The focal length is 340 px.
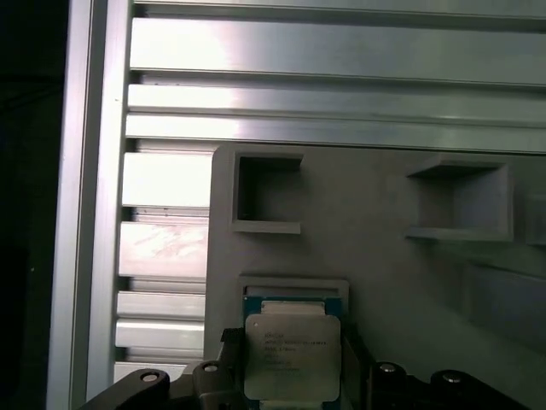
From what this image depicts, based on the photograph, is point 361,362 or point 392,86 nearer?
point 361,362

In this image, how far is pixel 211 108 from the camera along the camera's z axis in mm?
197

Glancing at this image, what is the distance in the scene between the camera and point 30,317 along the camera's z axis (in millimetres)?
1013

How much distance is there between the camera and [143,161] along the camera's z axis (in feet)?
0.64

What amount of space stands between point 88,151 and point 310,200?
0.430 feet

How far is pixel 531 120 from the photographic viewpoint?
0.20m

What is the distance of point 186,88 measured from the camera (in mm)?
197

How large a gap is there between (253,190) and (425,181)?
9.5 centimetres

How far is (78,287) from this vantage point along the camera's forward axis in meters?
0.19

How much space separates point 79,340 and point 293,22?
222 millimetres

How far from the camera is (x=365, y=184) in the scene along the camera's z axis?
7.39 inches

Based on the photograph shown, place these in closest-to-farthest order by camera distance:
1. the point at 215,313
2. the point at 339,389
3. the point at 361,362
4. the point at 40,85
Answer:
the point at 361,362 → the point at 339,389 → the point at 215,313 → the point at 40,85

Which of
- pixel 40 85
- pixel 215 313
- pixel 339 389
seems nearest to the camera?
pixel 339 389

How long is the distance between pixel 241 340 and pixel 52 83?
1153 millimetres

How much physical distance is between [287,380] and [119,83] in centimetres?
18.3

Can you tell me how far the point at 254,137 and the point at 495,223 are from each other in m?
0.13

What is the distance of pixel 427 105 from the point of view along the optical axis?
0.20 m

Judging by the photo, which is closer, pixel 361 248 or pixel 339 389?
pixel 339 389

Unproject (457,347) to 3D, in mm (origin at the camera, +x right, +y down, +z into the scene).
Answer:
(102, 76, 184)

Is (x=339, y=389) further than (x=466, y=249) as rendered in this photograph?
No

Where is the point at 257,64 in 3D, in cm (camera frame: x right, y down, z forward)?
(-0.8, -8.4, 19.7)

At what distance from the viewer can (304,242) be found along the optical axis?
0.611 feet

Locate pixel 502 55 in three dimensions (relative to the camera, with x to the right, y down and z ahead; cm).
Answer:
(13.5, -8.9, 19.6)
